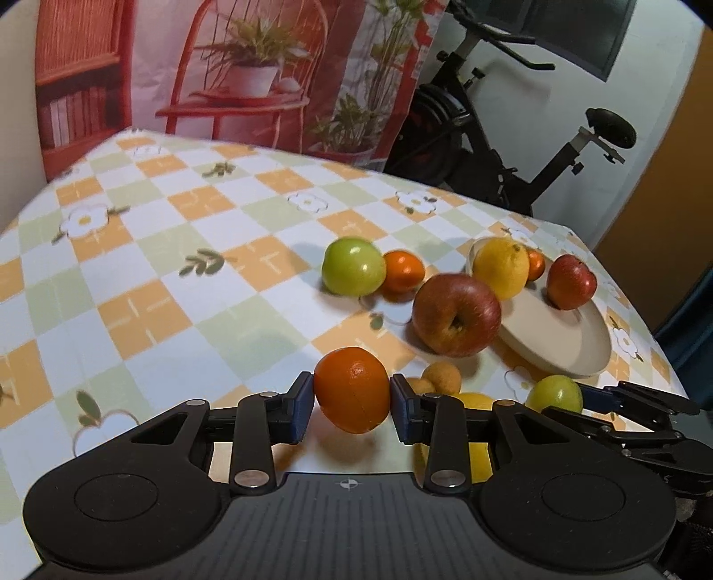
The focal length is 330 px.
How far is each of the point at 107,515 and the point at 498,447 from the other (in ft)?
0.310

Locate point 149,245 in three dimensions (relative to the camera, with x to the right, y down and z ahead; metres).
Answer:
(-0.168, -0.047, 0.241)

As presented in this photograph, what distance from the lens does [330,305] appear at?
252mm

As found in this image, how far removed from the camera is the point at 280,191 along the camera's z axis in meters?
0.352

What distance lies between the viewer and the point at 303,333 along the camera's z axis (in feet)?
0.744

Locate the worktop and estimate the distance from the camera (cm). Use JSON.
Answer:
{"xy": [187, 285], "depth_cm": 22.6}

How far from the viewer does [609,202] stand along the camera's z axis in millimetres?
1052

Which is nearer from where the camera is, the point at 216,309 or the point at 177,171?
the point at 216,309

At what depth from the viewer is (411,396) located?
0.383 feet

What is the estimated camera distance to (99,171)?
0.298m

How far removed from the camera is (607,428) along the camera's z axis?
149mm

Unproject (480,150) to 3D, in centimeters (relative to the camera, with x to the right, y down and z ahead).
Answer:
(51.2, -59.3, 114.3)

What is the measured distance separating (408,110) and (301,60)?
58.9 cm

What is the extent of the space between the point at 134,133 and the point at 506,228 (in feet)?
1.981

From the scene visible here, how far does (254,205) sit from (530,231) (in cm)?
43.4

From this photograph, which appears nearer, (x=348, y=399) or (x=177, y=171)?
(x=348, y=399)

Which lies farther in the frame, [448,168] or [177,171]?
[448,168]

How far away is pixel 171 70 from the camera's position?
0.512 m
